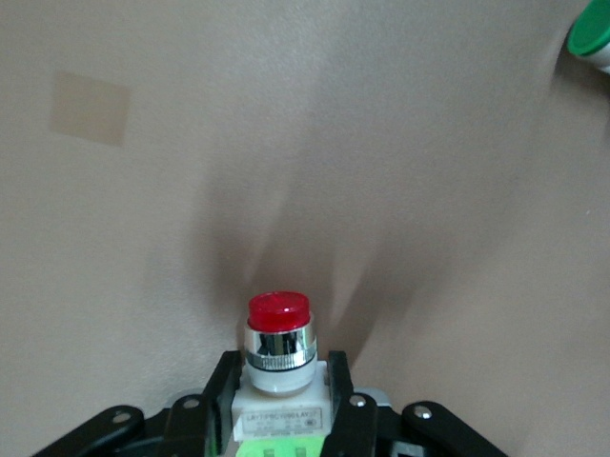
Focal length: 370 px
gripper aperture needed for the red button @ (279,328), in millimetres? 23 mm
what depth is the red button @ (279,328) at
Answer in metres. 0.131 m
